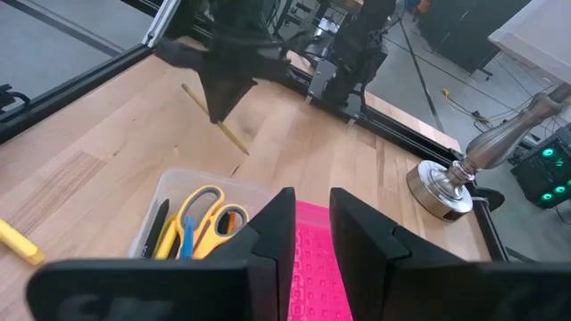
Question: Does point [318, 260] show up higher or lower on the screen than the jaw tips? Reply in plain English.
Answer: Point [318, 260] is lower in the picture.

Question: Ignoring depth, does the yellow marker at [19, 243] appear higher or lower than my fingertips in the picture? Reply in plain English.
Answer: The yellow marker at [19, 243] is lower in the picture.

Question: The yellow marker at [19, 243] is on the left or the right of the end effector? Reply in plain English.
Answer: Left, as far as I can tell.

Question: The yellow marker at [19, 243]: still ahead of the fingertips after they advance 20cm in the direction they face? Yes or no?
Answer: No.

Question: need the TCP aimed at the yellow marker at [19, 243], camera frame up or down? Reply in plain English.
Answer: Looks like down.

